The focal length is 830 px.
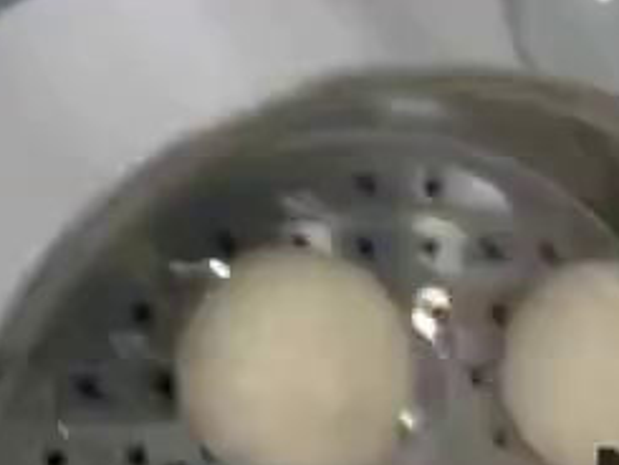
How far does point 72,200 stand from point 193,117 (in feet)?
0.245

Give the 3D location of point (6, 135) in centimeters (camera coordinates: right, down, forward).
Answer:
(-14.6, -4.7, 40.9)

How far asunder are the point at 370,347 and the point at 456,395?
0.203ft

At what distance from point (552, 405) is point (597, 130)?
0.304 ft

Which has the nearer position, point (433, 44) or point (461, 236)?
point (461, 236)

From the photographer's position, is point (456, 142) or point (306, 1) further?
point (306, 1)

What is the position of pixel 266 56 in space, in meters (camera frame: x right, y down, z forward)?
(-0.022, -0.093, 0.448)

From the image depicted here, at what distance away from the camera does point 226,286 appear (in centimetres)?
25.9

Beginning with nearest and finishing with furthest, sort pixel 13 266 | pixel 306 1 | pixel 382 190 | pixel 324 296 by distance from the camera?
pixel 324 296
pixel 382 190
pixel 13 266
pixel 306 1

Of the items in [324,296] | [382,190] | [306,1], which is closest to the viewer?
[324,296]

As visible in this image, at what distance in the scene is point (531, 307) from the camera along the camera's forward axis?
28.9 cm

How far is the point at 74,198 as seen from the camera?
0.413 meters

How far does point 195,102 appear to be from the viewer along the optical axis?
435mm

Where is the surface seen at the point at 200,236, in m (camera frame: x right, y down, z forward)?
(-0.035, 0.002, 0.275)

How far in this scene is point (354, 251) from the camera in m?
0.290

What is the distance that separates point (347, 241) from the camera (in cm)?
28.9

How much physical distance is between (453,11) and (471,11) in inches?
0.45

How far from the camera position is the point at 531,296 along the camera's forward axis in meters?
0.294

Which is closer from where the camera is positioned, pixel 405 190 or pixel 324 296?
pixel 324 296

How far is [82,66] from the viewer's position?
1.388 ft

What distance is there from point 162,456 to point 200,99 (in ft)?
0.724

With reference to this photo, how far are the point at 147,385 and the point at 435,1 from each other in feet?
1.004

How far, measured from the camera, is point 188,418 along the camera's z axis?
0.254 meters
